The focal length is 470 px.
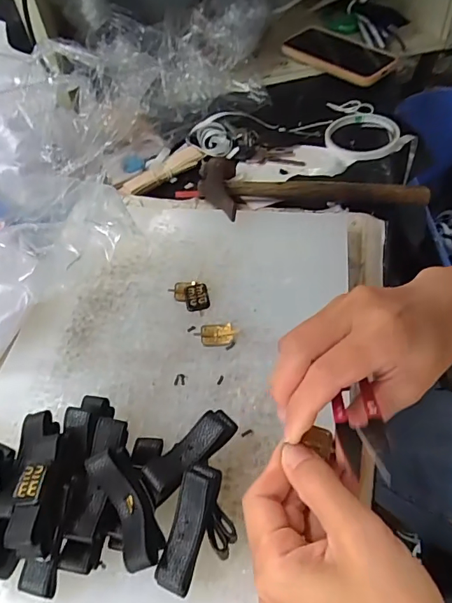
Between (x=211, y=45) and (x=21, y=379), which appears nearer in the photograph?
(x=21, y=379)

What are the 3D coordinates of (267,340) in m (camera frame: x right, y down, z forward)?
(0.032, 0.029, 0.352)

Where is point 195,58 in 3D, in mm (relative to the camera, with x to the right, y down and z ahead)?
(-36, -281, 541)

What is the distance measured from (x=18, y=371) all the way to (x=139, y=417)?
103 mm

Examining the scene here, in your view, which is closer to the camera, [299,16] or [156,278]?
[156,278]

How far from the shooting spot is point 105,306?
1.258 feet

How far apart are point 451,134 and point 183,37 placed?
1.603 ft

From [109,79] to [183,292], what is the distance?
0.22 m

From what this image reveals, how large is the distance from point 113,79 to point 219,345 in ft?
0.92

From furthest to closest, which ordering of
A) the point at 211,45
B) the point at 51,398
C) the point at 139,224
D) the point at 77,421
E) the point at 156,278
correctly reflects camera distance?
the point at 211,45 > the point at 139,224 > the point at 156,278 > the point at 51,398 > the point at 77,421

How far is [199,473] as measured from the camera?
0.26m

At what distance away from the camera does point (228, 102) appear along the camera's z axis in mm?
602

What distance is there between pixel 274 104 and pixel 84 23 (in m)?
0.27

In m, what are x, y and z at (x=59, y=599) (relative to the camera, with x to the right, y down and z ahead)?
(-0.091, 0.163, 0.255)

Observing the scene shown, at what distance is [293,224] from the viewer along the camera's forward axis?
0.43 metres

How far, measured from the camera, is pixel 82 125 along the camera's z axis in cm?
43.6

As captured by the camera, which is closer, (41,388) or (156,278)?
(41,388)

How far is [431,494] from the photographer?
442mm

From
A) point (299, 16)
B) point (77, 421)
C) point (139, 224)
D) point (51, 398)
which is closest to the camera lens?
point (77, 421)

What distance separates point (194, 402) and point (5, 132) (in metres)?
0.34

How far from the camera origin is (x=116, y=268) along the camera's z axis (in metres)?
0.41

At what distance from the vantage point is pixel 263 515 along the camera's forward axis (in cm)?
22.0

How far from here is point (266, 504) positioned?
0.23m
